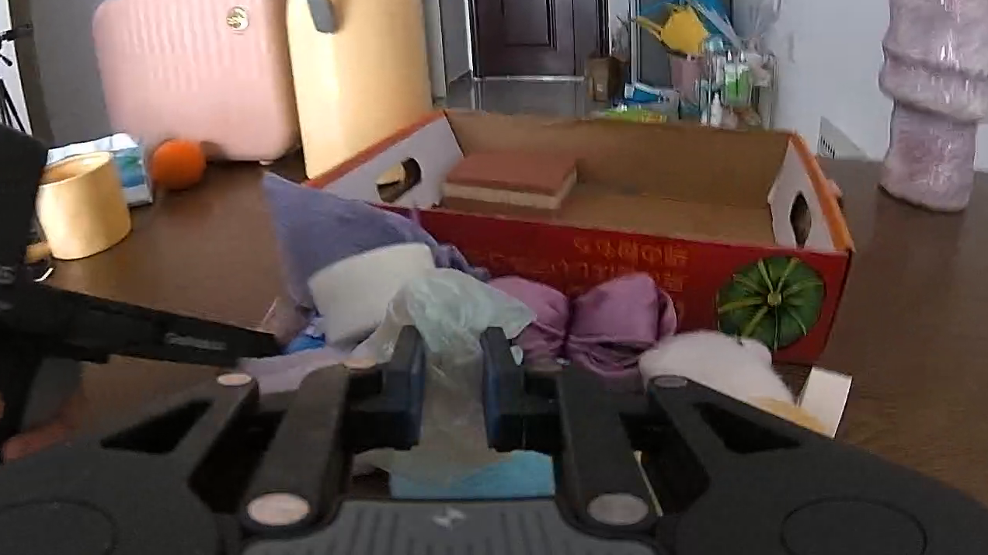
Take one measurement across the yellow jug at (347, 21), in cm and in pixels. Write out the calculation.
Actual size: about 13.3 cm
Edges: (288, 29), (423, 12)
Size in pixels = sqrt((423 - 288)^2 + (29 - 12)^2) = 136 px
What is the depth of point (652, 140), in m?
0.48
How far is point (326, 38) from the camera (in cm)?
51.3
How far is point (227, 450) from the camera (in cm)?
7.6
